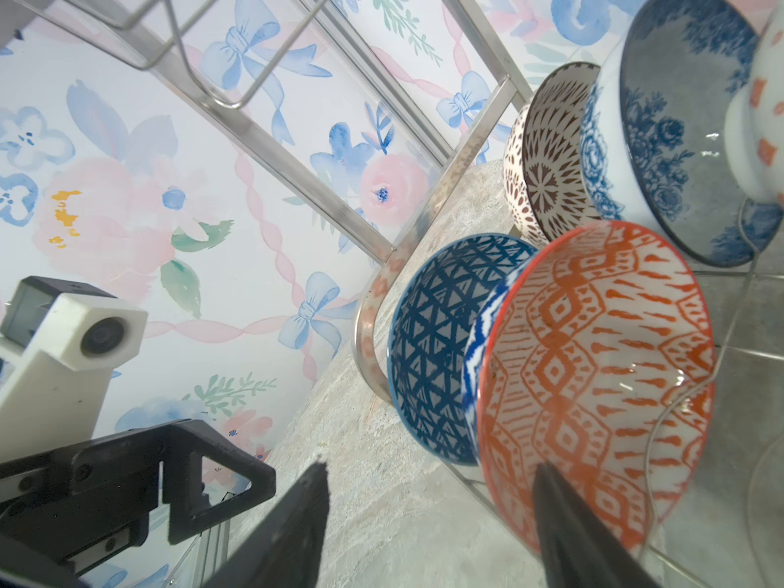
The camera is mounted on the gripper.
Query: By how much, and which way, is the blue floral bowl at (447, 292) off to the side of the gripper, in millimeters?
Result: right: 5 millimeters
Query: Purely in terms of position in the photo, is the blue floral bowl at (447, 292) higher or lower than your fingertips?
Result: higher
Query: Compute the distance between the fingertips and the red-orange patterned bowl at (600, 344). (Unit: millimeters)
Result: 115 millimeters
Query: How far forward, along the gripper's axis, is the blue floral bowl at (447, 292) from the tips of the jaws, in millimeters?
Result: 90 millimeters
